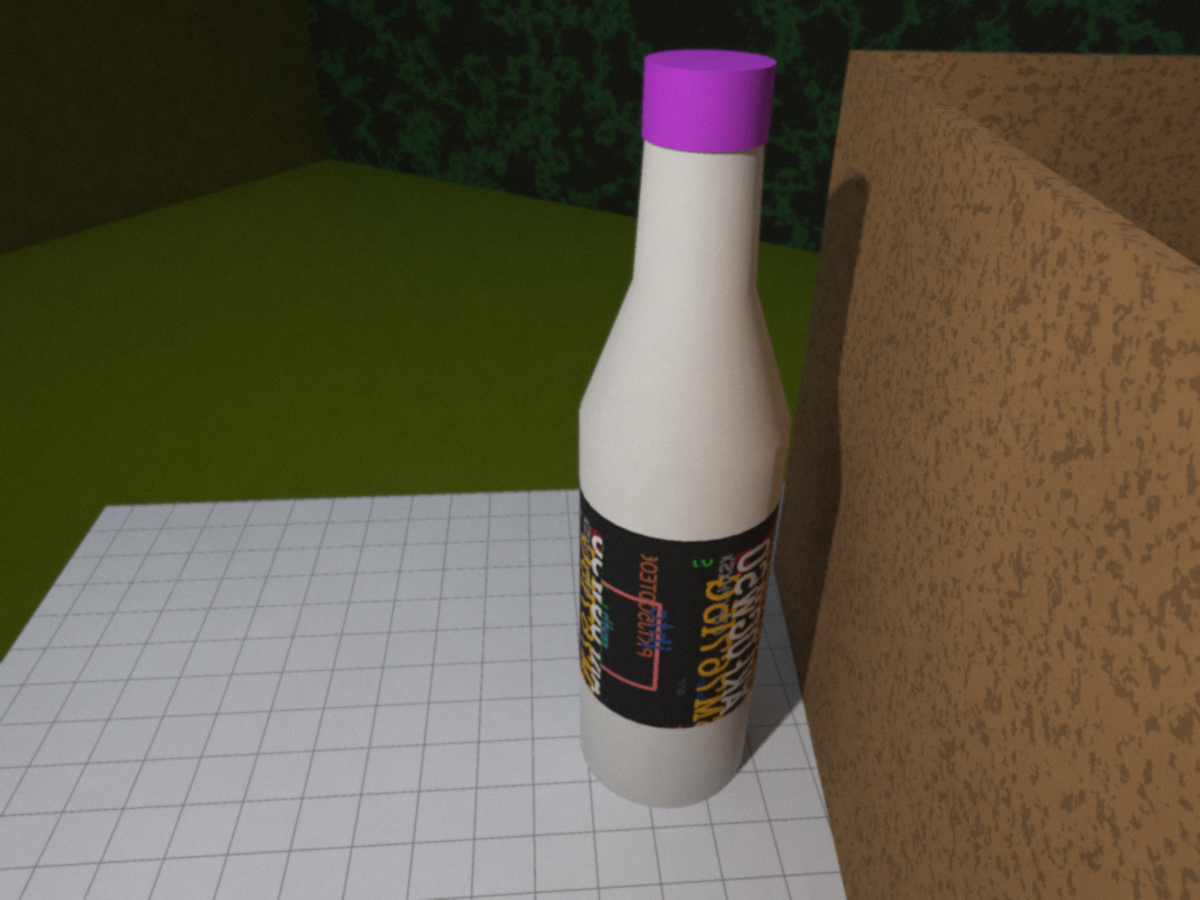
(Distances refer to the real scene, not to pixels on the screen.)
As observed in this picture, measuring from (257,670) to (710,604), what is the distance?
19.9 centimetres

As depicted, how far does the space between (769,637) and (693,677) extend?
11.2 cm

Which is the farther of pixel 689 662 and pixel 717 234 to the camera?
pixel 689 662

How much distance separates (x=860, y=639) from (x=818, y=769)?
0.244 ft

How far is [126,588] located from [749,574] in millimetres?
289

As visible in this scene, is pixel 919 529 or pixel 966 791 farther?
pixel 919 529

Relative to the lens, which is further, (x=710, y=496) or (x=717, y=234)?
(x=710, y=496)

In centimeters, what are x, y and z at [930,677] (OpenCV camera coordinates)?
(7.7, 5.3, 20.7)

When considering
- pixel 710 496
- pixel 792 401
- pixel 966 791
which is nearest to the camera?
pixel 966 791

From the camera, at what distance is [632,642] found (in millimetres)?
264

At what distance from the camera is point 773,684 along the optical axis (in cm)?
34.8

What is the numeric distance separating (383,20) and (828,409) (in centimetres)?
402.9

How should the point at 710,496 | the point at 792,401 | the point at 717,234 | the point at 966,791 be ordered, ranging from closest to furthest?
the point at 966,791 < the point at 717,234 < the point at 710,496 < the point at 792,401

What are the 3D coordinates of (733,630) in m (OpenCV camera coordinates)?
(0.040, 0.054, 0.263)

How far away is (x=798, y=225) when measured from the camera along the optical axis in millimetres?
3245

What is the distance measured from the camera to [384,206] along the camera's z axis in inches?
144.34

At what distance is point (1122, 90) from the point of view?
0.29 m

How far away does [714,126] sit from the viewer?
0.644ft

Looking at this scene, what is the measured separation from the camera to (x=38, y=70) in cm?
307.1

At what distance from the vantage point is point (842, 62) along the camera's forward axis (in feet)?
9.56

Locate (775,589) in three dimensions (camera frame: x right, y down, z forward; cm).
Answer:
(7.9, 6.2, 39.6)

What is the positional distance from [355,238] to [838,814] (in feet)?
10.92

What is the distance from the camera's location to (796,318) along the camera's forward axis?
9.011ft
